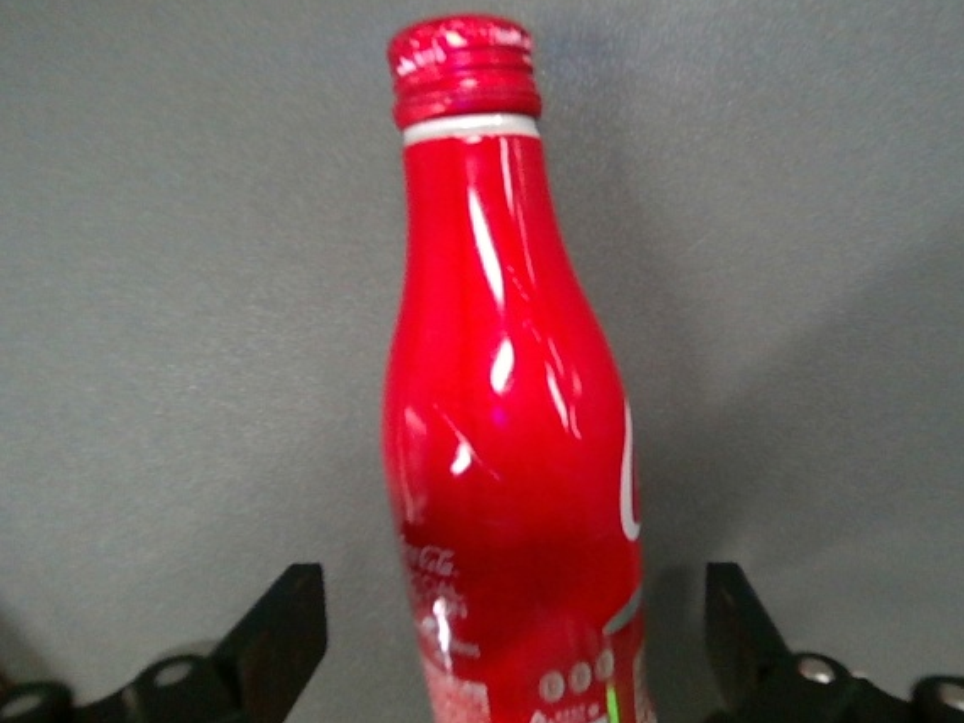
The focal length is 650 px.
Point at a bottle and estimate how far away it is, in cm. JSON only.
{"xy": [504, 406], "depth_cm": 11.1}
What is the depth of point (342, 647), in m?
0.176
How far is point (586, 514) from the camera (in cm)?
11.6
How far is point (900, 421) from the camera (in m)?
0.159
